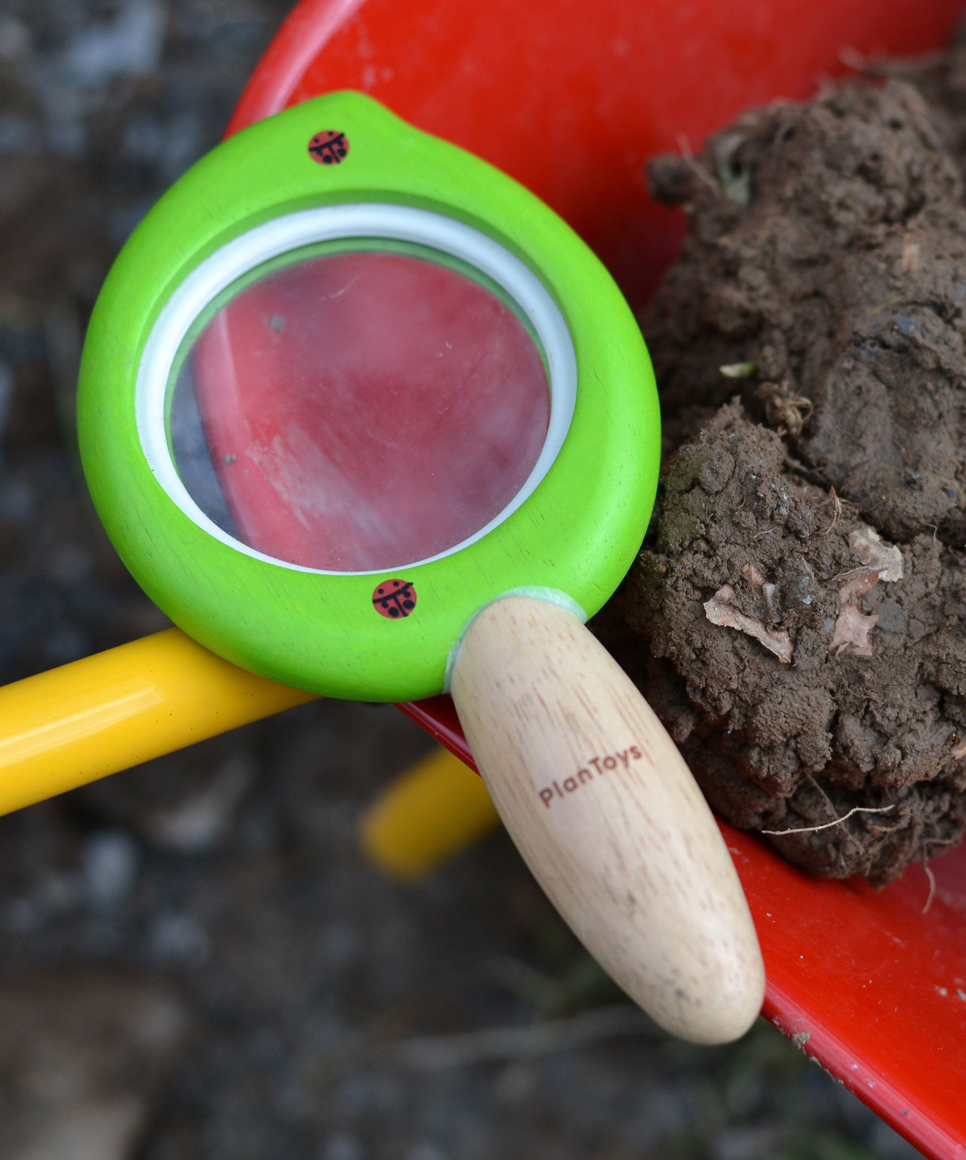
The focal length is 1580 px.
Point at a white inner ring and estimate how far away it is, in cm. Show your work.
Pixel: (329, 230)
Opposite edges: (141, 362), (556, 306)
Apparent span = √((556 − 141)² + (362 − 306)²) = 419 px
Physical span ≈ 6.8 cm
Depth = focal length × physical span / apparent span = 1580 × 6.8 / 419 = 25.6 cm
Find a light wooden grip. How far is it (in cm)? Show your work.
Pixel: (608, 815)
Opposite edges: (486, 607), (733, 1038)
Apparent span = √((733 − 486)² + (1038 − 607)²) = 497 px
Physical span ≈ 6.8 cm
Depth = focal length × physical span / apparent span = 1580 × 6.8 / 497 = 21.6 cm
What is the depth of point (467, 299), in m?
0.264
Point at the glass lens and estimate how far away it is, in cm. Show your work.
Pixel: (359, 407)
Opposite edges: (172, 439), (544, 379)
Apparent span = √((544 − 172)² + (439 − 379)²) = 377 px
Physical span ≈ 6.2 cm
Depth = focal length × physical span / apparent span = 1580 × 6.2 / 377 = 26.0 cm
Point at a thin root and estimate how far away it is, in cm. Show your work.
Pixel: (833, 823)
Opposite edges: (762, 833), (894, 804)
Apparent span = √((894 − 762)² + (833 − 804)²) = 135 px
Physical span ≈ 2.2 cm
Depth = focal length × physical span / apparent span = 1580 × 2.2 / 135 = 25.7 cm
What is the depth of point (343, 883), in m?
0.393
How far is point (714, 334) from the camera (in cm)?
28.7
